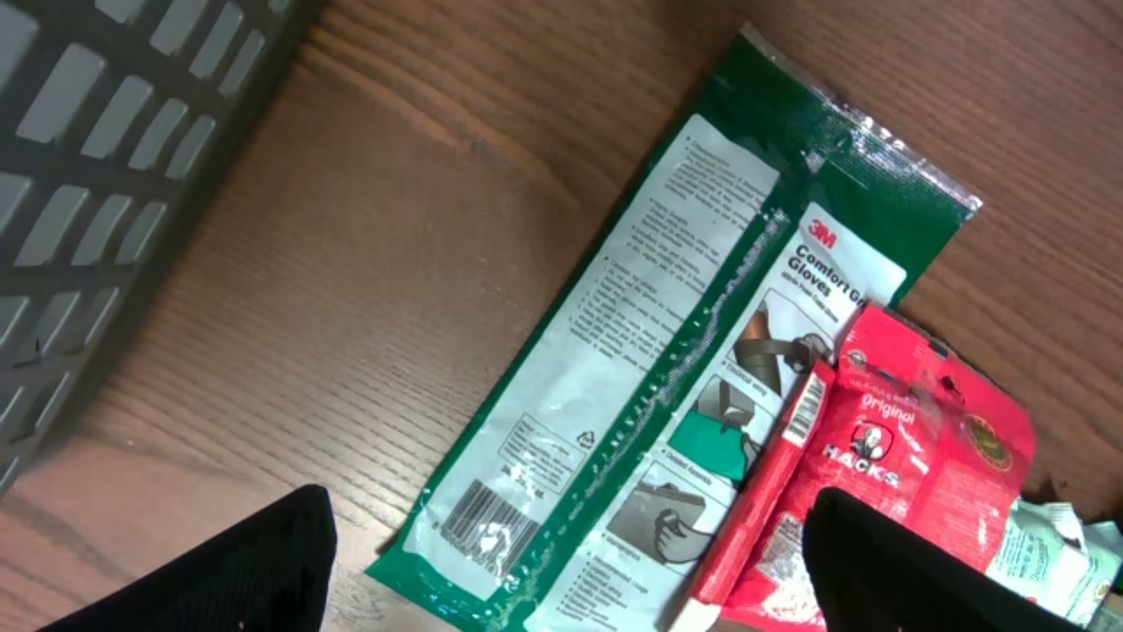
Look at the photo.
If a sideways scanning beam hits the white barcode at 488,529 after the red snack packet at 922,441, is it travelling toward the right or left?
Left
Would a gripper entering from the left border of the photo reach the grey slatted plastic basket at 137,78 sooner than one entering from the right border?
Yes
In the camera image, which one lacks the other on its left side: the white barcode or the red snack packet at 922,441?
The white barcode
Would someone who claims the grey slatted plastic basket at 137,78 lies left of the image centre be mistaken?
No
